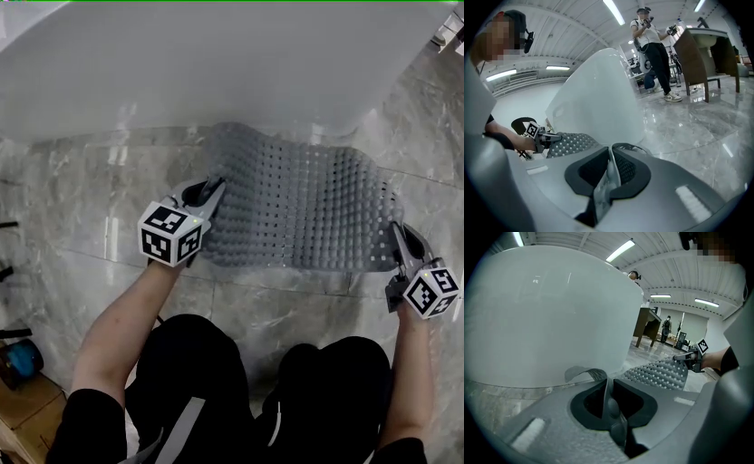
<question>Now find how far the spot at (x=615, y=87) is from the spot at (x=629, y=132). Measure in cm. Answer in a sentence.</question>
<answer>My estimate is 25.9 centimeters.</answer>
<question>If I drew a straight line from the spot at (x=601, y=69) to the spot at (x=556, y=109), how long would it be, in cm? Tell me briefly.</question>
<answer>Around 69.7 centimeters.</answer>
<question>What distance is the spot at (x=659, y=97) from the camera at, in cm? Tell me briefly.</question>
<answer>Depth: 114.6 centimeters.</answer>
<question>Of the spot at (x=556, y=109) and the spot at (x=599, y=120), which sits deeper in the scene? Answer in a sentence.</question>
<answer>I'd go with the spot at (x=556, y=109).</answer>
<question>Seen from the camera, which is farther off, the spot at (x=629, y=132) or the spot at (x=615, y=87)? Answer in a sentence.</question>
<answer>The spot at (x=629, y=132) is deeper.</answer>
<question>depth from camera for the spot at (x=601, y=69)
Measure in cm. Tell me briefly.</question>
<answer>Around 30.6 centimeters.</answer>
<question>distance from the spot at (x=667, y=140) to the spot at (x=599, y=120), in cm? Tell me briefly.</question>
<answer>Around 42.3 centimeters.</answer>
